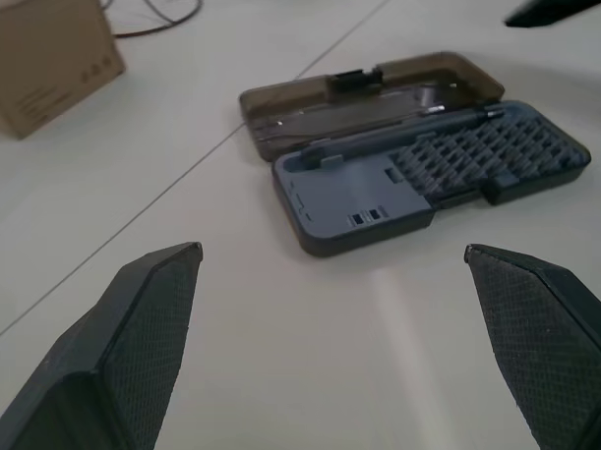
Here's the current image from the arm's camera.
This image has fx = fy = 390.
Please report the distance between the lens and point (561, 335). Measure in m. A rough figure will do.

Around 0.07 m

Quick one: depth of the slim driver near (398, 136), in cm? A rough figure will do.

Around 26 cm

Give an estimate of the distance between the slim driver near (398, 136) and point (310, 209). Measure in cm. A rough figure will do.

Around 8 cm

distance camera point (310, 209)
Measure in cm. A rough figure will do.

Around 22 cm

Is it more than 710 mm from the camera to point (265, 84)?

Nope

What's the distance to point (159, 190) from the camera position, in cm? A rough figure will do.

Around 26 cm

